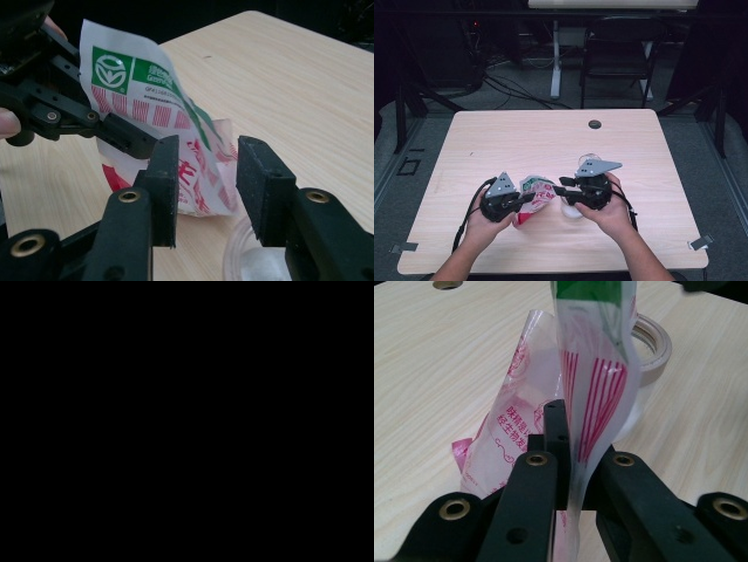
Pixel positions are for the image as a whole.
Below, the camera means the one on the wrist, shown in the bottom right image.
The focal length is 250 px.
For pixel (431, 337) versus the packet seen at (593, 379), the deeper object is pixel (431, 337).
For pixel (438, 356) versus pixel (693, 465), the deeper object is pixel (438, 356).
For pixel (672, 313) versus pixel (698, 465), the deeper object is pixel (672, 313).
For pixel (673, 374) versus pixel (604, 519), the deeper object is pixel (673, 374).
A straight line from the packet seen at (593, 379) to pixel (698, 465) would be 20.1 cm long.
Going straight from pixel (438, 356) to pixel (431, 337) covers 4.2 cm.
